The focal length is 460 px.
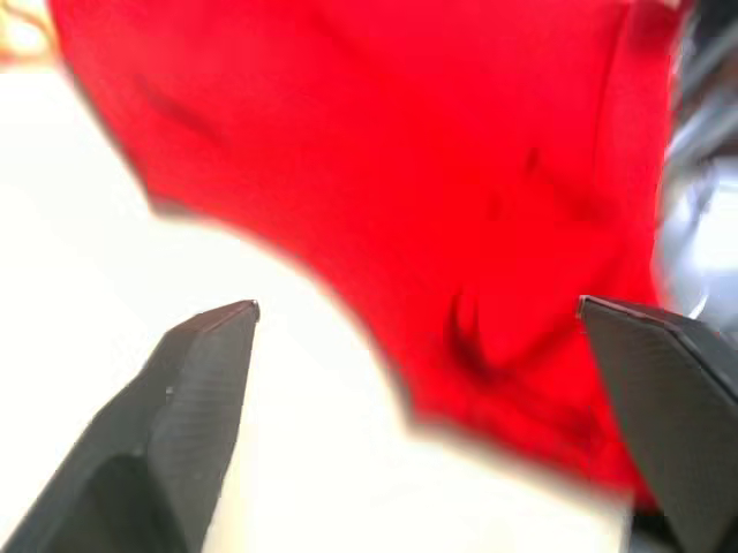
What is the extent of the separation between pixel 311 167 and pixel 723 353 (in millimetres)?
155

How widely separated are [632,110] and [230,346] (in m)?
0.285

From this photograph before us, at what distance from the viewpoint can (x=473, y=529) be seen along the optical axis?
0.144 metres

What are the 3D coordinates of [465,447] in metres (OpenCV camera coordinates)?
(0.033, 0.059, 0.154)

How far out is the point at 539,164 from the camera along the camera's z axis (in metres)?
0.231

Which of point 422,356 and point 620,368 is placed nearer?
point 620,368

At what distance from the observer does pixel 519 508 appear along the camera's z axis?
15.0 centimetres

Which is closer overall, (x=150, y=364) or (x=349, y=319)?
(x=150, y=364)

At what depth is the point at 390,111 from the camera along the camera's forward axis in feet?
0.713

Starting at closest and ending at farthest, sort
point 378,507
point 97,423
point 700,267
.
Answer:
point 97,423, point 378,507, point 700,267

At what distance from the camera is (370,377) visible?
0.156 meters

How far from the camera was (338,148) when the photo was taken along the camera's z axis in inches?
7.77

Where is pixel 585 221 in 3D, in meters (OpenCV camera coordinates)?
(0.104, -0.026, 0.218)

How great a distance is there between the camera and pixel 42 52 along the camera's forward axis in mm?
181

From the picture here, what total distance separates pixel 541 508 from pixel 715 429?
0.355 ft

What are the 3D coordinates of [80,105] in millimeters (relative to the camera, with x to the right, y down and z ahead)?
(-114, -67, 176)

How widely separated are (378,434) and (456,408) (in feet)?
0.097

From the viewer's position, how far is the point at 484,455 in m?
0.155

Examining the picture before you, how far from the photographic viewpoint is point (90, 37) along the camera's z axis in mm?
190

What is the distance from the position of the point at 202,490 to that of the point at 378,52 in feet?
0.731

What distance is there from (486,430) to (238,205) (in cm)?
12.3

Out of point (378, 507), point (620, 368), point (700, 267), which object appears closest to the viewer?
point (620, 368)

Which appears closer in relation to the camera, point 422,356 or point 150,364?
point 150,364
